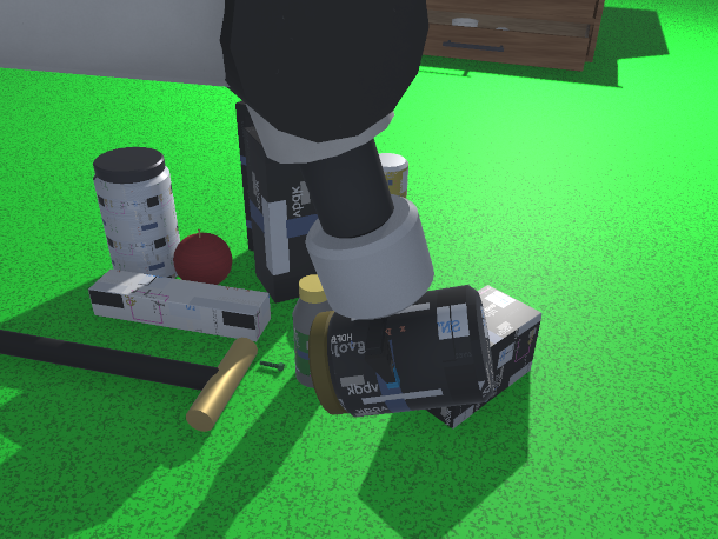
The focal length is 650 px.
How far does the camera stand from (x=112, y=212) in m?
0.745

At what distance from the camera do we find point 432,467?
22.34 inches

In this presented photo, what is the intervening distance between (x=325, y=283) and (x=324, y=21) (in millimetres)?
175

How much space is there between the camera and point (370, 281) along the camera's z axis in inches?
16.23

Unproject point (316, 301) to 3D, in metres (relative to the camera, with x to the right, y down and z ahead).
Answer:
(-0.040, 0.030, 0.606)

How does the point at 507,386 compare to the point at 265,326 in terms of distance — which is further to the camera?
the point at 265,326

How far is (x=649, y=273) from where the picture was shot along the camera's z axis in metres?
0.848

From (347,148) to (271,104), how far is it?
2.33 inches

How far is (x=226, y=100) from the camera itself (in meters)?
1.433

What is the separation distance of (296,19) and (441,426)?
16.46 inches

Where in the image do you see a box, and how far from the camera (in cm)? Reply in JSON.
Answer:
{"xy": [181, 304], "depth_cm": 71.3}

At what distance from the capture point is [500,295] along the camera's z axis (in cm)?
66.4

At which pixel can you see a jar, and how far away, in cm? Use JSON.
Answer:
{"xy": [421, 357], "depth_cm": 44.8}

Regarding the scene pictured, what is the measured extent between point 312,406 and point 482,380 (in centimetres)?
23.3

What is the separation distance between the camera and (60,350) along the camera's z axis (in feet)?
2.177

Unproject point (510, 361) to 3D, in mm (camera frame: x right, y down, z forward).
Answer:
(149, 91, 634)

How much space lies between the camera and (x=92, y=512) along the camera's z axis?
52.6 cm

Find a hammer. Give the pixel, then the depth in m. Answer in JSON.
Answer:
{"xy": [125, 365], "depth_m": 0.649}
